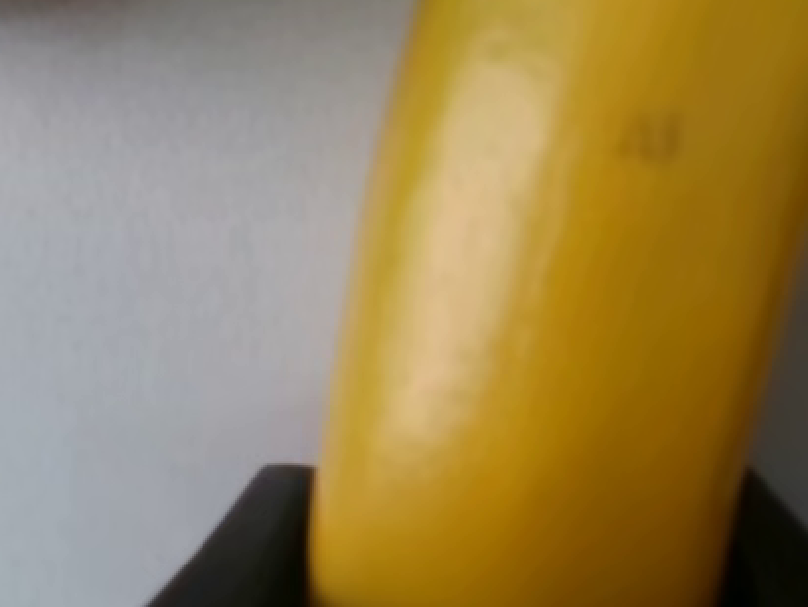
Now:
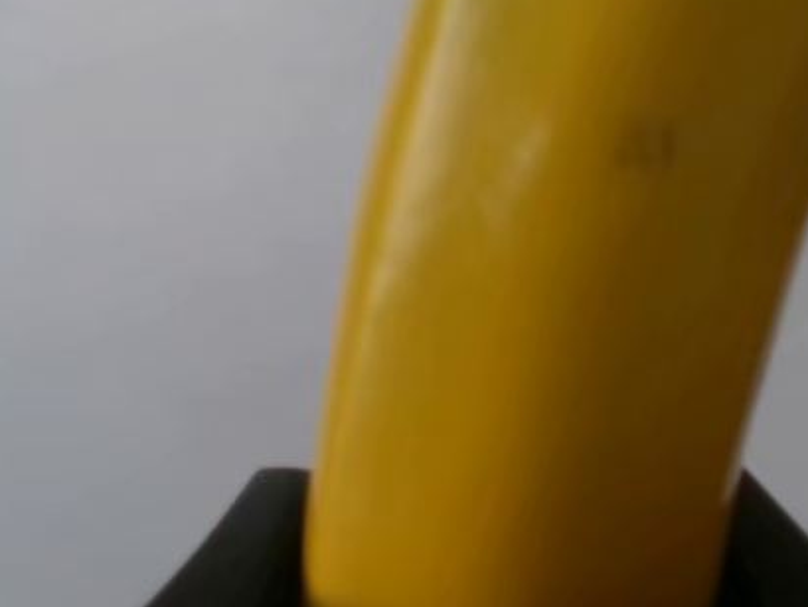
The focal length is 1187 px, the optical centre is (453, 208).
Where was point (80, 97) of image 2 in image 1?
out of view
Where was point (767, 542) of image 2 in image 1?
on the gripper
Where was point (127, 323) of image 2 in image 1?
out of view
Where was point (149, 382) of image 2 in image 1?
out of view
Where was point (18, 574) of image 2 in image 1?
out of view
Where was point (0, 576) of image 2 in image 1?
out of view
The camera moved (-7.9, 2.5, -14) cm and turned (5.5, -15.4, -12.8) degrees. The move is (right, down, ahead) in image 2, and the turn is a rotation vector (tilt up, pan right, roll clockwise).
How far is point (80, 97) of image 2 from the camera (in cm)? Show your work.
In image 1: out of view, so can't triangulate
Depth ≈ 34.4 cm
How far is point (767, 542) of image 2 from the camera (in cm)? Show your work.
In image 1: it moves with the camera, so can't triangulate
Depth ≈ 9.9 cm
